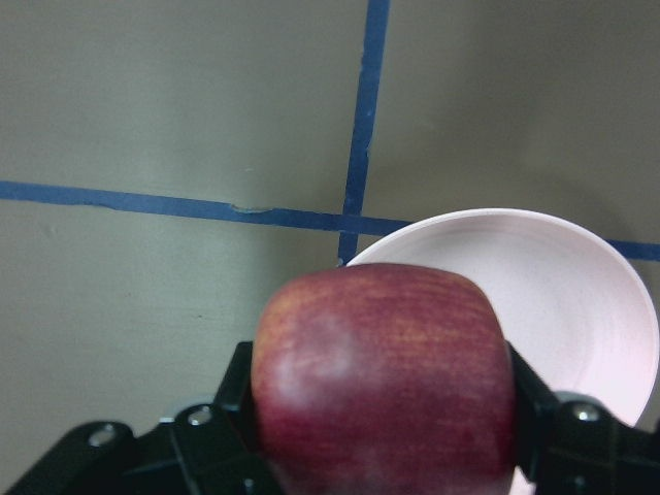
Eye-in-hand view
What distance is pixel (145,419) from the camera at? Roughly is fine.
=> Approx. 30 cm.
What distance is pixel (394,154) from the camera at? Roughly is fine.
=> Approx. 24 cm.
What distance is pixel (409,481) from the camera at? Roughly is fine.
=> Approx. 11 cm.
What distance is pixel (531,315) from the camera at? Roughly is fine.
=> Approx. 27 cm.
What distance is pixel (101,274) from the camera at? Roughly is fine.
=> Approx. 27 cm.
